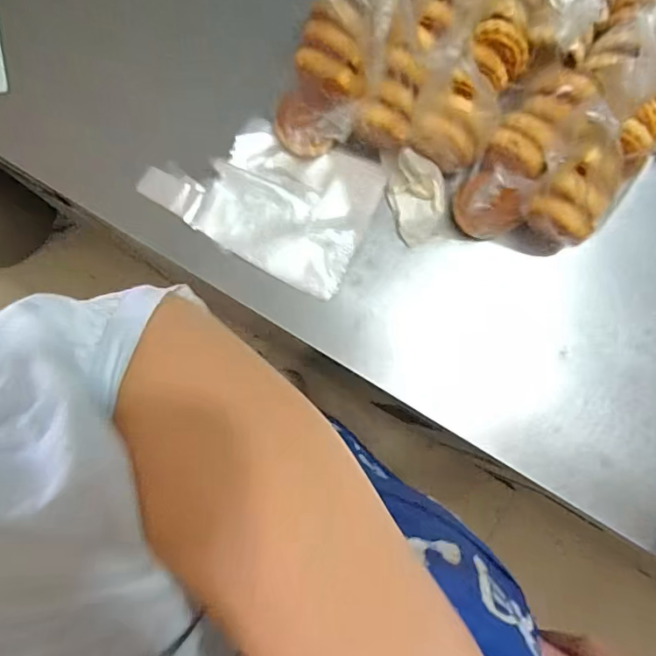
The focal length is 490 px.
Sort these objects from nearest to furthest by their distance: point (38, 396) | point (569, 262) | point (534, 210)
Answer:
point (38, 396), point (534, 210), point (569, 262)

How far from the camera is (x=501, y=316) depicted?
2.087ft

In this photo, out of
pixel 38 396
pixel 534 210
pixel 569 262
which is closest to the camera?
pixel 38 396

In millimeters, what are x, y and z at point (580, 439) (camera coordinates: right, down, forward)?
(310, 141, 608)

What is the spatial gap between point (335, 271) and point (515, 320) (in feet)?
0.781

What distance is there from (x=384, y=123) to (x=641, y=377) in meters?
0.438

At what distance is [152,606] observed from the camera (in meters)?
0.161

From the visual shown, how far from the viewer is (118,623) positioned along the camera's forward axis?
0.151 metres

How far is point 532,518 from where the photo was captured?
1317 millimetres

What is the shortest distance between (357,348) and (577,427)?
0.288 meters

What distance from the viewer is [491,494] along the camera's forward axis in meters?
1.351

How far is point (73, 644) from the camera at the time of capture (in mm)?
138

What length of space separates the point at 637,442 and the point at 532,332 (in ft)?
0.601

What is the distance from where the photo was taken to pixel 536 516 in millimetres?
1314

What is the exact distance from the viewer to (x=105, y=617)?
0.148 m

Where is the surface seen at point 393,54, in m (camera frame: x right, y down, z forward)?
(0.066, -0.278, 0.532)

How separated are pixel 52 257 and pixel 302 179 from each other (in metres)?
1.120

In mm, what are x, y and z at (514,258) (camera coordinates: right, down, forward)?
(234, -83, 636)

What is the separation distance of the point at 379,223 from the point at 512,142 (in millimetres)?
169

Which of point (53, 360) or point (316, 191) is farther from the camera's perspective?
point (316, 191)

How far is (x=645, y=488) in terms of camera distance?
23.76 inches

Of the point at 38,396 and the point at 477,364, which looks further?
the point at 477,364
